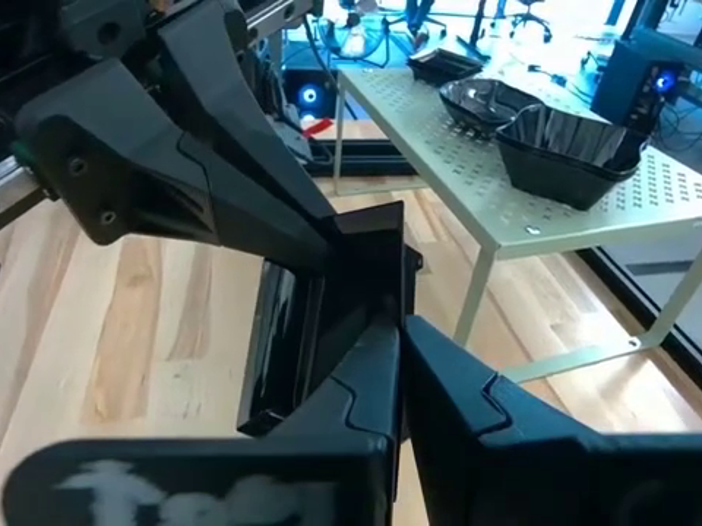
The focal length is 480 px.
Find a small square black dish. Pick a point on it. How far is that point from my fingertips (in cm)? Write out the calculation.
Where the fingertips would meet: pixel (409, 341), depth ≈ 10.9 cm
Small square black dish: pixel (581, 162), depth ≈ 28.9 cm
Ahead = object depth − fingertip depth = 28.9 − 10.9 = 18.0 cm
Right of the fingertips ≈ 12.3 cm
Down from the fingertips ≈ -7.8 cm
Distance = √(ahead² + right² + down²) = √(18.0² + 12.3² + (-7.8)²) = 23.2 cm
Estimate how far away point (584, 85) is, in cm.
400.6
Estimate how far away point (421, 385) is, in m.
0.08
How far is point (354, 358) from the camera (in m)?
0.08
